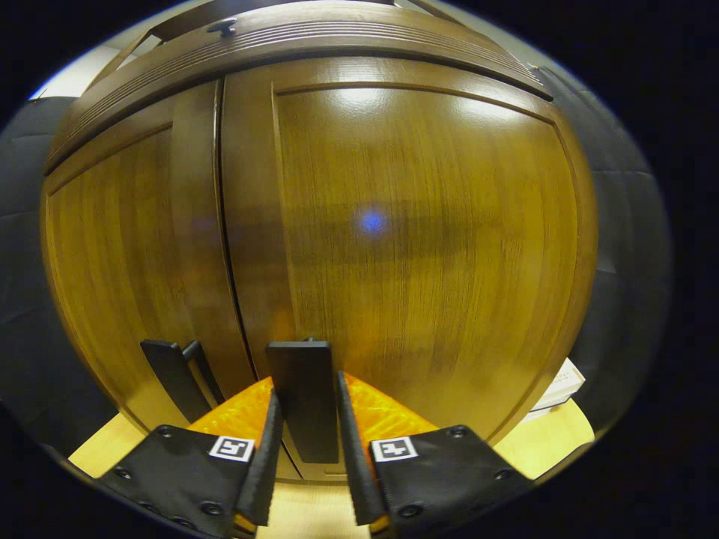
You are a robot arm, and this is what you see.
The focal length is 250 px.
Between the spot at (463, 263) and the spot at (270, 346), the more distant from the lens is the spot at (463, 263).
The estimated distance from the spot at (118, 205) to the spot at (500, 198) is 24.1 centimeters.
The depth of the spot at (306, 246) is 11.6 centimeters.
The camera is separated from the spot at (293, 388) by 10.5 centimeters.
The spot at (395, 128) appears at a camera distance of 10.3 centimeters.
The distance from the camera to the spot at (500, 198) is 11.8 centimeters.
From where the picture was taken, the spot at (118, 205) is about 9.1 centimeters away.
